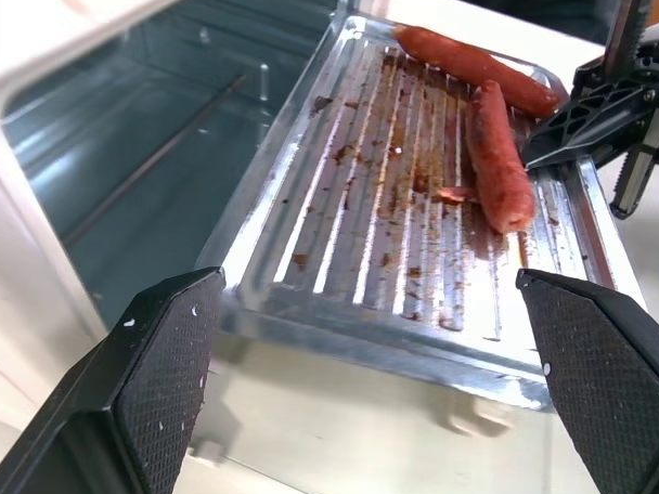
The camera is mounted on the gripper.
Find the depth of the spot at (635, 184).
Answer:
22.5 centimetres
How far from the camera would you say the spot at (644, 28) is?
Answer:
19.4 centimetres
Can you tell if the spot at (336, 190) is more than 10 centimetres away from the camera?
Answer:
yes
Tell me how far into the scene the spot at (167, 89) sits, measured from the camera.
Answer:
31.2 centimetres
